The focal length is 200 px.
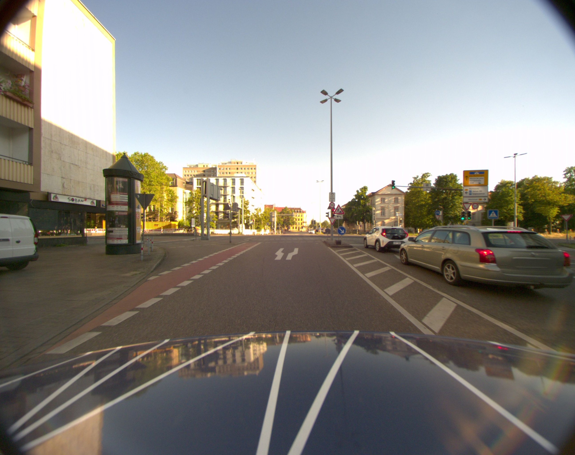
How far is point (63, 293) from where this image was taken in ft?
16.9

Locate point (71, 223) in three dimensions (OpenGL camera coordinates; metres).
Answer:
(-16.00, 0.44, -14.87)

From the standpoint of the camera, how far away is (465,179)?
19.1 m

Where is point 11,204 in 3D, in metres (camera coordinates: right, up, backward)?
(-13.46, 1.21, -9.82)

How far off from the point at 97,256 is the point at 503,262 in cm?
1566

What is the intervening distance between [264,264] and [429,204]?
2623 inches

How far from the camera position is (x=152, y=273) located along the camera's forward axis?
766cm

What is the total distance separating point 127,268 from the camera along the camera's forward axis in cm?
797

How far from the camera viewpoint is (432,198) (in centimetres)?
5836

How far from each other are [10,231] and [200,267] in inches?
212

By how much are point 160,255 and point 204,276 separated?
615 centimetres

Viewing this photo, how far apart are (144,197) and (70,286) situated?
176 inches

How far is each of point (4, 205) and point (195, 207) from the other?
4961 centimetres

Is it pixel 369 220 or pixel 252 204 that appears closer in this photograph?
pixel 369 220

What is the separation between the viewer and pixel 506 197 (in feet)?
169

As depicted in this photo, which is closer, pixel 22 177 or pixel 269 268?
pixel 269 268

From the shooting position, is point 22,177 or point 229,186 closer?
point 22,177

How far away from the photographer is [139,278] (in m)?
6.92

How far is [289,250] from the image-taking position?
13.7 m

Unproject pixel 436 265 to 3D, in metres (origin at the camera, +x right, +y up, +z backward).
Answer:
(4.10, -0.99, -5.60)

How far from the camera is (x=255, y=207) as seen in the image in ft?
252

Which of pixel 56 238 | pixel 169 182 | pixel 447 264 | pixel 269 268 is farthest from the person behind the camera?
pixel 169 182

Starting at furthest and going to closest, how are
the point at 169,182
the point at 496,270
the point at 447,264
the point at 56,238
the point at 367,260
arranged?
1. the point at 169,182
2. the point at 56,238
3. the point at 367,260
4. the point at 447,264
5. the point at 496,270
